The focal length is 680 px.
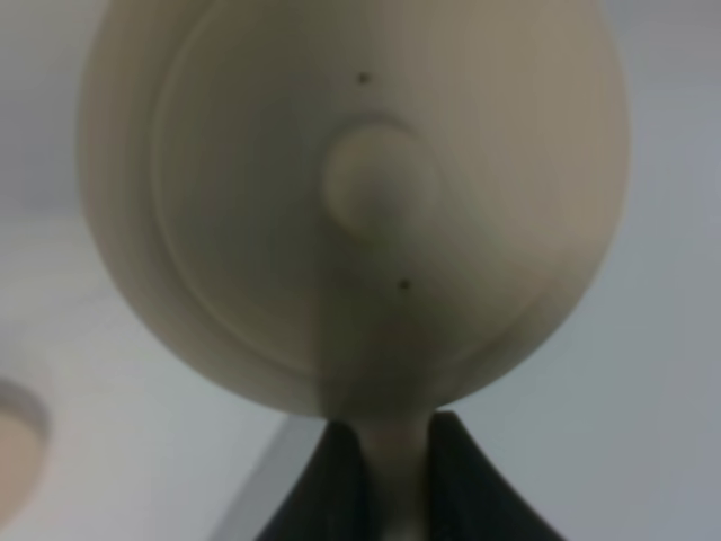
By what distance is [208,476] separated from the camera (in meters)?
0.271

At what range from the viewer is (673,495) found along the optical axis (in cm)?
29.0

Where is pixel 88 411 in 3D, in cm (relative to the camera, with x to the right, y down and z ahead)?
(-9.5, 4.8, 24.2)

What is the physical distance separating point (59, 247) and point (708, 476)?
0.859 feet

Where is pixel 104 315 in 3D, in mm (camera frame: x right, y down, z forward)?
(-79, 12, 212)

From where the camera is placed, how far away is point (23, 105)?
0.148 metres

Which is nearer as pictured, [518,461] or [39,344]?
[39,344]

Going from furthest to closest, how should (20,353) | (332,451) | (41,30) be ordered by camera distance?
(20,353) → (41,30) → (332,451)

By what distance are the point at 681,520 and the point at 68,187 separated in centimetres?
27.4

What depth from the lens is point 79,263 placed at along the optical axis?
0.626 feet

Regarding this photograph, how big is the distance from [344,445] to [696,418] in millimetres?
227

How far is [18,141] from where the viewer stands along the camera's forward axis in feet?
0.503

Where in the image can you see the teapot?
(348, 191)

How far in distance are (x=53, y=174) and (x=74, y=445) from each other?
0.403 feet

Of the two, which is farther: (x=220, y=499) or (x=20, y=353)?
(x=220, y=499)

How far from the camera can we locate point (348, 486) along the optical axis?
9.2cm

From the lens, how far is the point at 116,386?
0.241 meters

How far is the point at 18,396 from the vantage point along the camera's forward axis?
0.702 feet
